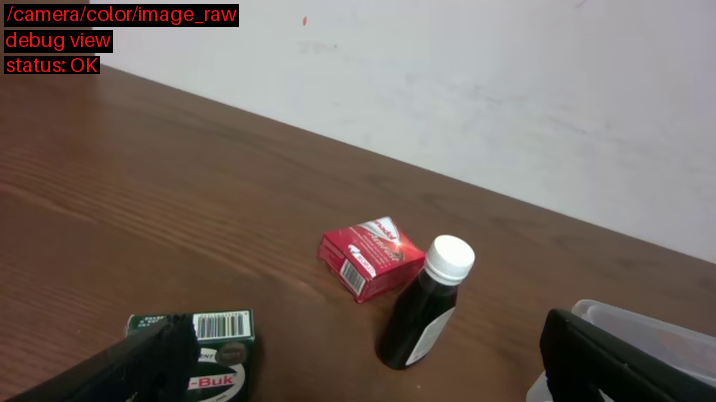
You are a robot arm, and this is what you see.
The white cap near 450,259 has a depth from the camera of 24.1 cm.
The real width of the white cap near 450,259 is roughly 3.0 cm.
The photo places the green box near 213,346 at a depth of 20.1 cm.
